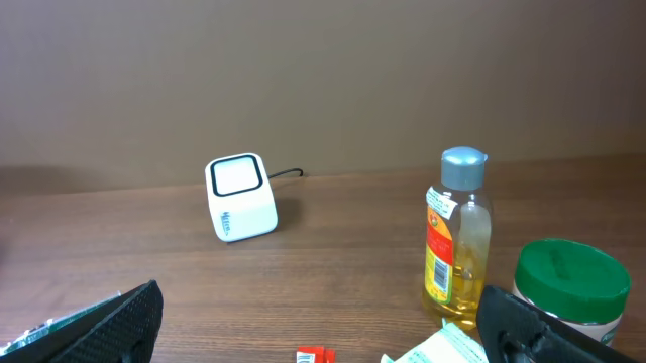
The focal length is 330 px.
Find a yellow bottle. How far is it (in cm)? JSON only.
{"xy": [456, 242], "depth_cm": 26.7}
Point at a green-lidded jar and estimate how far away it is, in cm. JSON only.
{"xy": [570, 287], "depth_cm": 20.9}
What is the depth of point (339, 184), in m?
0.595
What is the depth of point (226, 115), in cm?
61.3
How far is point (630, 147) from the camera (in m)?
0.567
